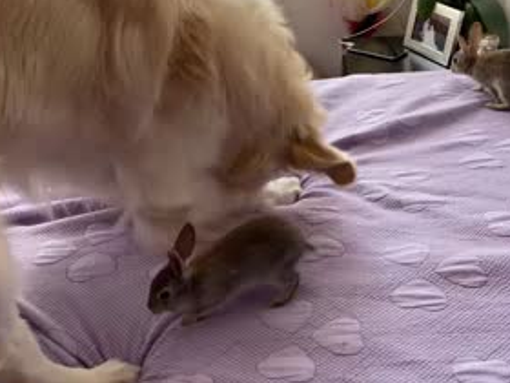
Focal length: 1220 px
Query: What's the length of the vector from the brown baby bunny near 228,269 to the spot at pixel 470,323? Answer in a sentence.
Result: In the real scene, the brown baby bunny near 228,269 and the spot at pixel 470,323 are separated by 225 millimeters, point to point.
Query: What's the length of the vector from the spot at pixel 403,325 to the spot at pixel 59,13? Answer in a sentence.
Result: In the real scene, the spot at pixel 403,325 and the spot at pixel 59,13 are separated by 413 millimeters, point to point.
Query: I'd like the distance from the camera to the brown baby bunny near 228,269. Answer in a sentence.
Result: In this image, the depth of the brown baby bunny near 228,269 is roughly 1119 millimeters.
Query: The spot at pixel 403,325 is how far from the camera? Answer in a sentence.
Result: The photo places the spot at pixel 403,325 at a depth of 1095 millimeters.
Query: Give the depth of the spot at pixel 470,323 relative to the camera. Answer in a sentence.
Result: The spot at pixel 470,323 is at a depth of 1087 millimeters.
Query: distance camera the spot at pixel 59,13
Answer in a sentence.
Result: From the look of it, the spot at pixel 59,13 is 1069 millimeters from the camera.
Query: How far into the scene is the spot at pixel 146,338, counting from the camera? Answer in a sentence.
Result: The range from the camera to the spot at pixel 146,338 is 1137 millimeters.
